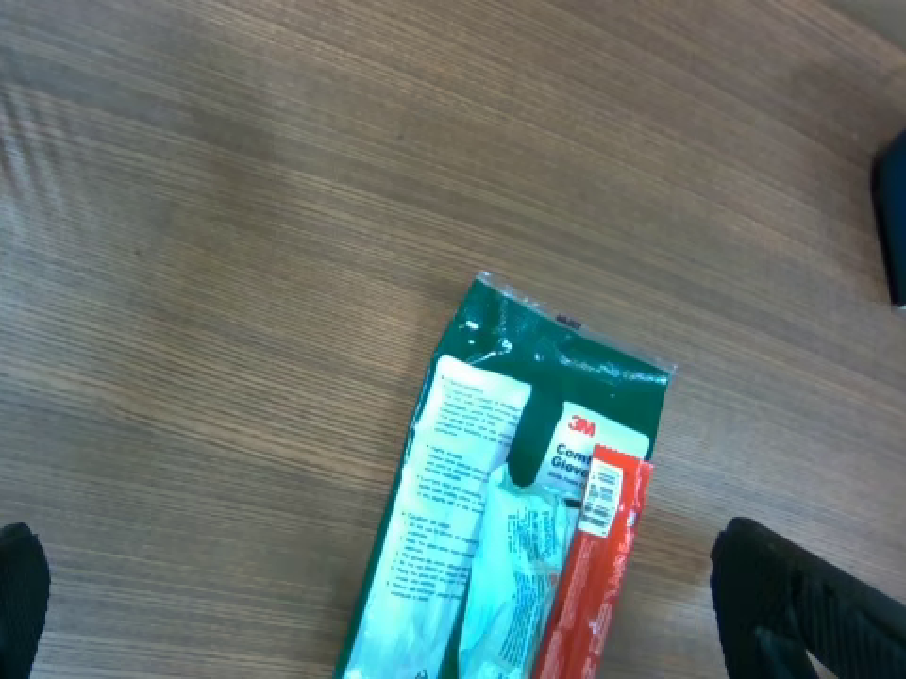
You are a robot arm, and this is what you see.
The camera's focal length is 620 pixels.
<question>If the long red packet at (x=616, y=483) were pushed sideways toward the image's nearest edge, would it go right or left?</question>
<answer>Right.</answer>
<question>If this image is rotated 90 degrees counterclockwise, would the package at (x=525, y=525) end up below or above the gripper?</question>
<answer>Above.</answer>
